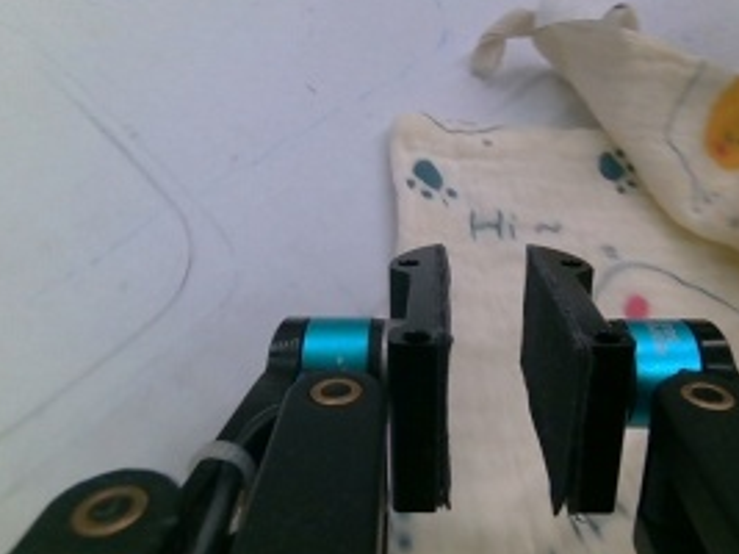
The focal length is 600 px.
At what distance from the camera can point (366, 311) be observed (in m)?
0.160

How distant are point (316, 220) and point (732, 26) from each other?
0.227 m

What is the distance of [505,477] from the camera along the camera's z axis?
143 millimetres

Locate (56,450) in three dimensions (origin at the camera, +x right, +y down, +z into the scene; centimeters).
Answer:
(-6.6, 3.7, 13.4)

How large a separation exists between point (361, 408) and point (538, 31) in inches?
6.86

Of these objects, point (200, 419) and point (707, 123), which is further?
point (707, 123)

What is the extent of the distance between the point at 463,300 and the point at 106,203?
100mm

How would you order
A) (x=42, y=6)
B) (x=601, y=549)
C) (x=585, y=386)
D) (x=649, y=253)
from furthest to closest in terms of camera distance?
(x=42, y=6) → (x=649, y=253) → (x=601, y=549) → (x=585, y=386)

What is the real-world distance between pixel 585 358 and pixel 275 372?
0.041 meters

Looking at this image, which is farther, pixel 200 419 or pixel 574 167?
pixel 574 167

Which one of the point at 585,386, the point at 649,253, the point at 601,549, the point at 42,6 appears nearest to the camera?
the point at 585,386

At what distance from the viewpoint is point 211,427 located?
0.140 metres

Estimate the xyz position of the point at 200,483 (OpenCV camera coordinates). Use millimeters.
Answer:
(-17, 21, 63)

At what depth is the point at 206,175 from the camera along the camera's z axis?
176mm

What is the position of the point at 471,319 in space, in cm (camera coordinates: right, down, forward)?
(2.8, 1.2, 16.3)

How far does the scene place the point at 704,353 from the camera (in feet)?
0.248

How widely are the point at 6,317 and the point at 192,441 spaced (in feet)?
0.176

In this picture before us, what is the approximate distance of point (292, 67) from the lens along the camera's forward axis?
20.4 cm

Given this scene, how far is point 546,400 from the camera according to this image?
87 millimetres

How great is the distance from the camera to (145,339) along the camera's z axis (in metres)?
0.149

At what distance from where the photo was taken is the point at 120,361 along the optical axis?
0.477ft

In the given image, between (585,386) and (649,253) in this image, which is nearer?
(585,386)
